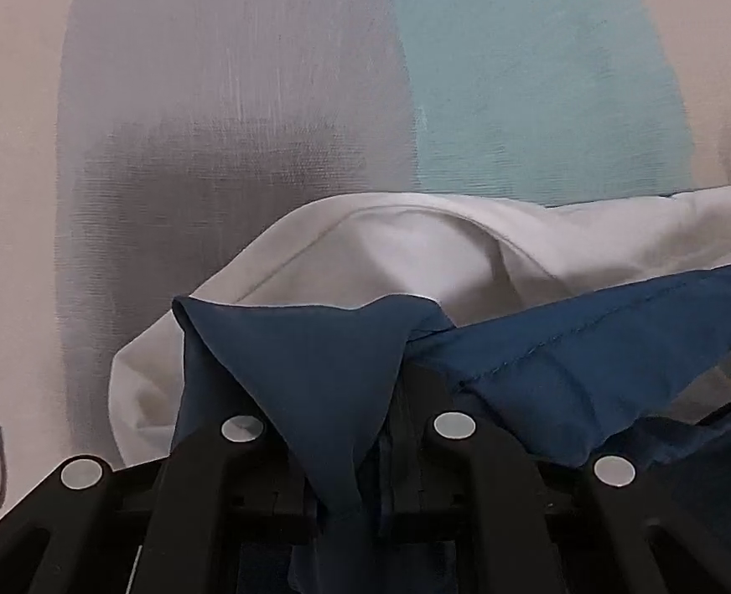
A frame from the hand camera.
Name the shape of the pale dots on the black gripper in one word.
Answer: oval
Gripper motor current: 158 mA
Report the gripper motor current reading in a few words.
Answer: 158 mA
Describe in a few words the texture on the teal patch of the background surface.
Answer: fine brushstroke-like streaks
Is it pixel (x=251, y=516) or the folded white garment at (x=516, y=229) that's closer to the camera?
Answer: Pixel (x=251, y=516)
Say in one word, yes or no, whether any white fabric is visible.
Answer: yes
